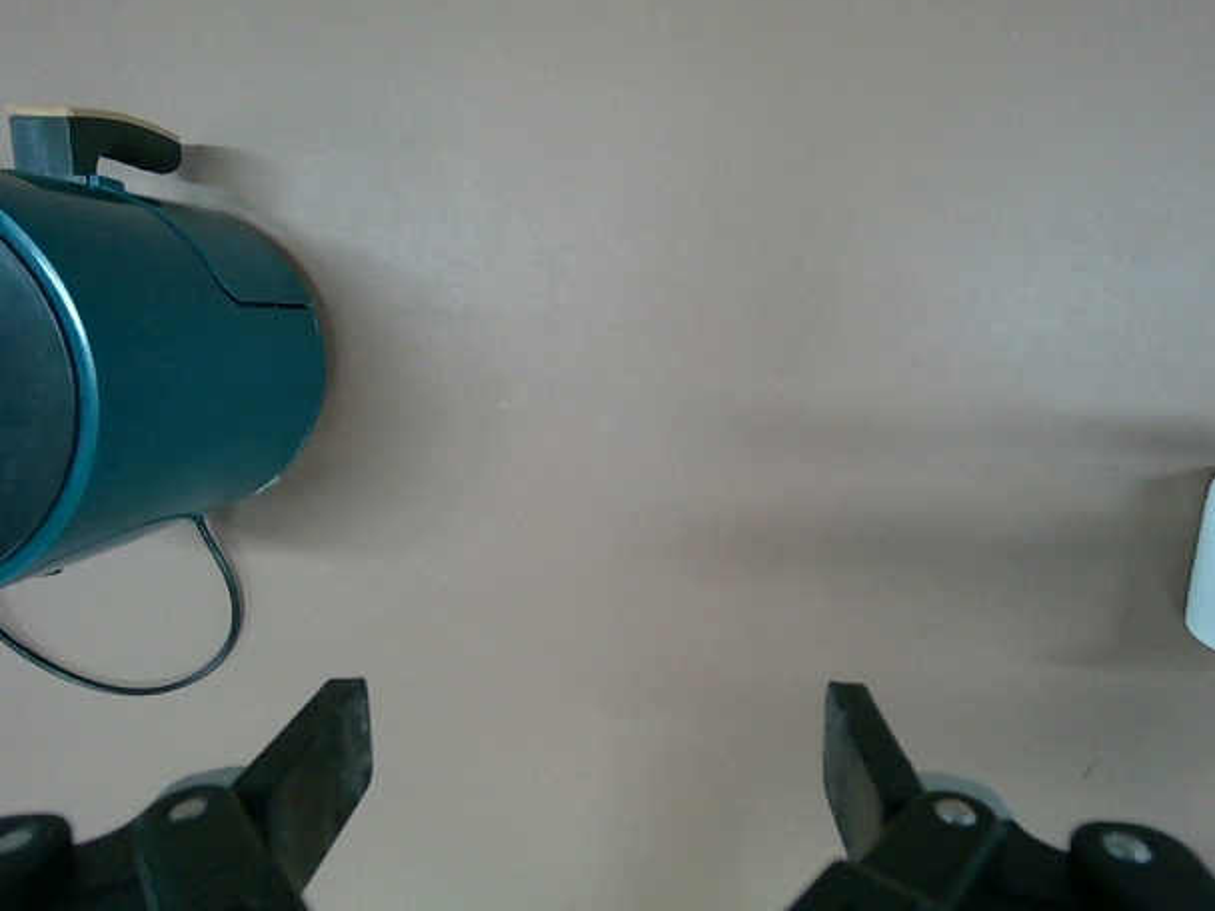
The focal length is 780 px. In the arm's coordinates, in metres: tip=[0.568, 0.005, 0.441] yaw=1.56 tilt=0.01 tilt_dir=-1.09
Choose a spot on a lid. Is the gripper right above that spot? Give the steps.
Lid: pixel (36, 380)
Spot straight below the gripper: (637, 467)
Gap right in the picture ≈ -0.267 m
Gap up in the picture ≈ 0.076 m
Picture right, in the arm's axes = (cos(yaw), sin(yaw)) = (cos(1.56), sin(1.56)) = (0.011, 1.000)
Picture up, in the arm's axes = (-sin(yaw), cos(yaw)) = (-1.000, 0.011)
Move = gap right × picture right + gap up × picture up = -0.267 × (0.011, 1.000) + 0.076 × (-1.000, 0.011) = (-0.079, -0.266) m
New position = tip + move = (0.568, 0.005) + (-0.079, -0.266) = (0.489, -0.261) m
Distance to move = √((-0.079)² + (-0.266)²) = 0.277 m
Lined up (within 0.02 m)? 0.277 ≥ 0.02, so no
